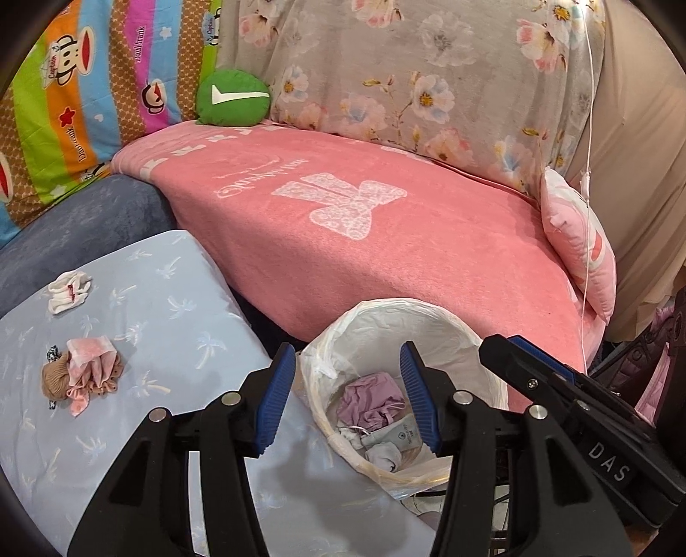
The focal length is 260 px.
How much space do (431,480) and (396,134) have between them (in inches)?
39.25

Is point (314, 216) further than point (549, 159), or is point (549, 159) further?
point (549, 159)

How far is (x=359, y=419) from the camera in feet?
1.320

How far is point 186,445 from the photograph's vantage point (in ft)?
0.199

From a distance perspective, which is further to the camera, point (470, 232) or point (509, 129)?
point (509, 129)

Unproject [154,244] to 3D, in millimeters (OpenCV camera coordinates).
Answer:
(-357, -67, 387)

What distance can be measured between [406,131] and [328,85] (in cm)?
36.3

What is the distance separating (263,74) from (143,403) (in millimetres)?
1305

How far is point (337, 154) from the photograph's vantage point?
0.732 meters

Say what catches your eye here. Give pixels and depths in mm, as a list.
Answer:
- bin (433, 309): 362 mm

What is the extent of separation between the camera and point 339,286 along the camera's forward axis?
0.415 m

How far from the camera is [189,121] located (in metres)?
0.851

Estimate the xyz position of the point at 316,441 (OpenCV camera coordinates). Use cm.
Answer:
(-3.2, 15.7, 22.2)

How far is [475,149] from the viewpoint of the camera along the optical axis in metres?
0.750

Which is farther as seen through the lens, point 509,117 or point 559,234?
point 509,117

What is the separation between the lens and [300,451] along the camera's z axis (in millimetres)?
211

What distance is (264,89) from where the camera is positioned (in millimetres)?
931

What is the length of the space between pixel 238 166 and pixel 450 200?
537mm
